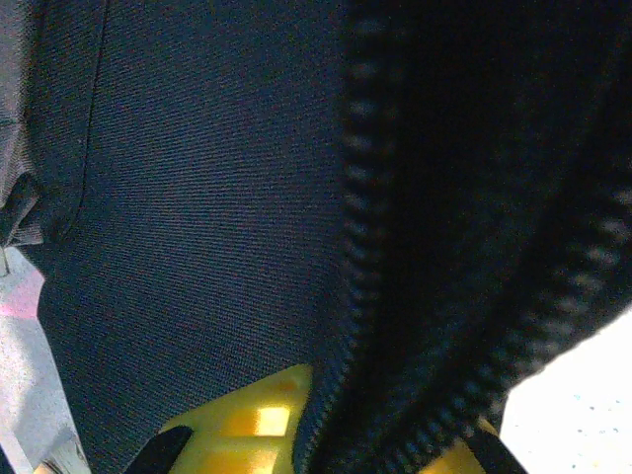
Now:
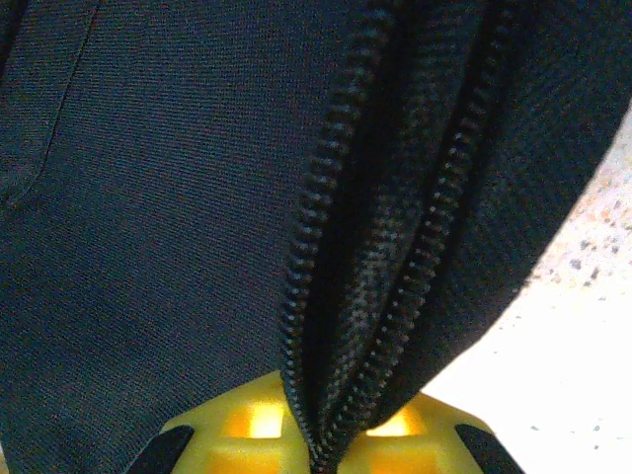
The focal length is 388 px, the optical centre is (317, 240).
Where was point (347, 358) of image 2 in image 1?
moved
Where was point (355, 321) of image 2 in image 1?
moved
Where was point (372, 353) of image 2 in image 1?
moved
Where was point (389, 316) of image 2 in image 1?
moved
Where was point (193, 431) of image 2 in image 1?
on the gripper
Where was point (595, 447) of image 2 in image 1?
out of view
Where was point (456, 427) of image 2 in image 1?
on the gripper
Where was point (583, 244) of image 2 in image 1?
out of view
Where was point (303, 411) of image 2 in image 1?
on the gripper
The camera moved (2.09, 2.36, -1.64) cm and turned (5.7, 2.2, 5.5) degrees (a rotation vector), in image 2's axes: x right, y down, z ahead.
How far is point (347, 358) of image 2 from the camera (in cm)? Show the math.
In image 1: it moved, so can't triangulate
Estimated depth ≈ 6.9 cm
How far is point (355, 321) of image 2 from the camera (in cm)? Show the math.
In image 1: it moved, so can't triangulate
Estimated depth ≈ 6.8 cm
